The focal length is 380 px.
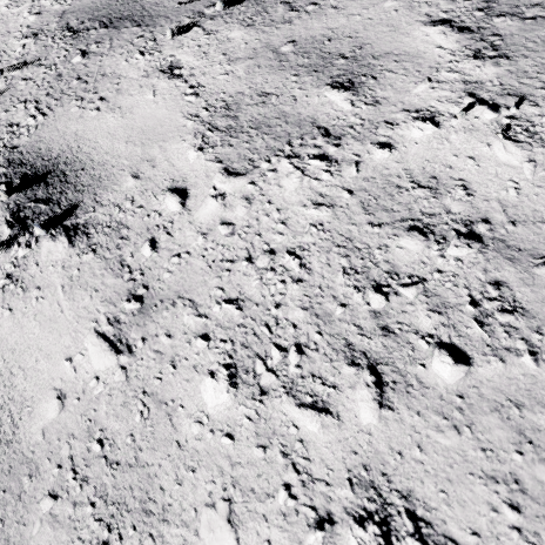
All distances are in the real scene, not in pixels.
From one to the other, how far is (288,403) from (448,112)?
100 cm

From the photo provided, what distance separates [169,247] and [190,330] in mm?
298

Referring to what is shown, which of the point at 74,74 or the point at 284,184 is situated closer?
the point at 284,184

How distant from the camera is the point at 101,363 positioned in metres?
1.05

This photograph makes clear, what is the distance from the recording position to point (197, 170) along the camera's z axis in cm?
131

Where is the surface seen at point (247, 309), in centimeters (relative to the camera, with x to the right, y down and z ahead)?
(-7, 10, 105)

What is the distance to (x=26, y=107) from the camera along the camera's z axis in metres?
1.71

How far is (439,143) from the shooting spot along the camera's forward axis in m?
1.14

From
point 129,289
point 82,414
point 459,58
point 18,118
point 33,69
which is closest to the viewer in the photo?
point 82,414

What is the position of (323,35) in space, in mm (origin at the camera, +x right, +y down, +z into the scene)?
(200, -947, 1463)

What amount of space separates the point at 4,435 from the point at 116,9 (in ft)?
6.89

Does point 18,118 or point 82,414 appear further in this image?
point 18,118

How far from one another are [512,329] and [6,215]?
5.57 ft

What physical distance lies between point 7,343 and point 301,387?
0.92m

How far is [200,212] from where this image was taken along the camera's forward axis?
1227mm

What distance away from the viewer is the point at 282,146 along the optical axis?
1.27m

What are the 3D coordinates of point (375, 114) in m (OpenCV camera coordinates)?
(0.34, -0.53, 1.24)

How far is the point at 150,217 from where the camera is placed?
49.4 inches

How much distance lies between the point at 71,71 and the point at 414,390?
2046 millimetres

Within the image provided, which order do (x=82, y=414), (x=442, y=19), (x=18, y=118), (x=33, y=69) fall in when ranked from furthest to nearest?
(x=33, y=69) → (x=18, y=118) → (x=442, y=19) → (x=82, y=414)

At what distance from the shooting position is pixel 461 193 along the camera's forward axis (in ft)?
3.48

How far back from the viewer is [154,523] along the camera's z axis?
862 millimetres

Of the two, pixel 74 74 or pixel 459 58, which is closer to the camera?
pixel 459 58
